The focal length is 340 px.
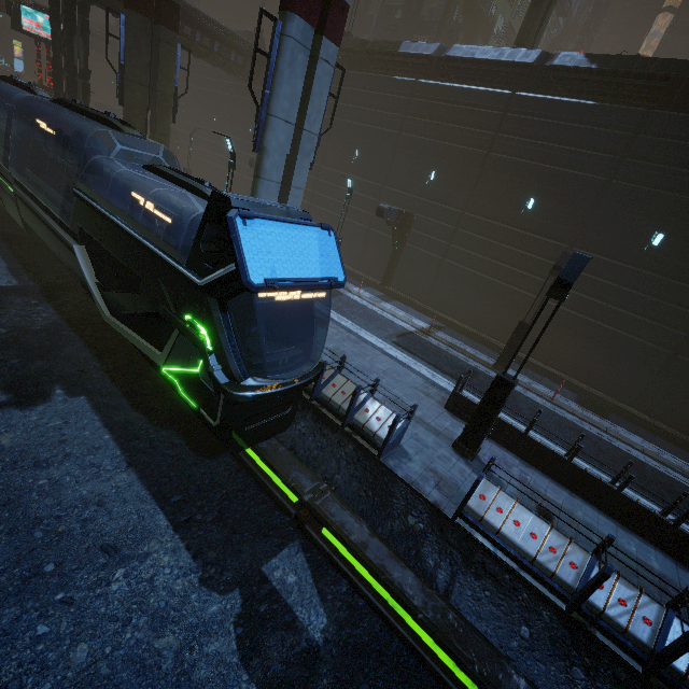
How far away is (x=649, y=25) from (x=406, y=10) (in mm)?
52007

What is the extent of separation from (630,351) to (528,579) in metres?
14.8

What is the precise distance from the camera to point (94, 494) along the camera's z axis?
663 centimetres

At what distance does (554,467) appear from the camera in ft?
31.4

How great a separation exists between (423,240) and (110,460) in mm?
19821

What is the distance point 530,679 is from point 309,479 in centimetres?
484

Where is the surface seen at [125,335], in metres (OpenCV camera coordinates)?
(-5.72, -0.24, 8.99)

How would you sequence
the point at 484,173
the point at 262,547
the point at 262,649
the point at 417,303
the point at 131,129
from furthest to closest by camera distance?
the point at 417,303 → the point at 484,173 → the point at 131,129 → the point at 262,547 → the point at 262,649

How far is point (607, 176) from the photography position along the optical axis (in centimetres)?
1595

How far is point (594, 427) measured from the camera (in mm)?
13547

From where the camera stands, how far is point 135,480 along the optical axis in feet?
23.4

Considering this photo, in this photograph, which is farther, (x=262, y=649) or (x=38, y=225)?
(x=38, y=225)

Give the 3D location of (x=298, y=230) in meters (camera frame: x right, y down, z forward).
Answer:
(-0.86, -2.14, 6.50)

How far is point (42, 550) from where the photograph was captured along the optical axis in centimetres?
560

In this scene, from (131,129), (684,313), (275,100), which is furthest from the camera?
(684,313)

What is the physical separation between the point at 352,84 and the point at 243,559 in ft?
89.8

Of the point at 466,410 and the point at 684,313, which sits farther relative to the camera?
the point at 684,313

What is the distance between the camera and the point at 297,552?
6.81 m

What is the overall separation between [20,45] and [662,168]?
9817cm

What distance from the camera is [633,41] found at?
5519 centimetres

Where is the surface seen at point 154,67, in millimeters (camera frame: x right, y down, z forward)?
(-9092, -13265, 16484)

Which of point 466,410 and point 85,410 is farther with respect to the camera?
point 466,410

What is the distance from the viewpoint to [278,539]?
6.92m
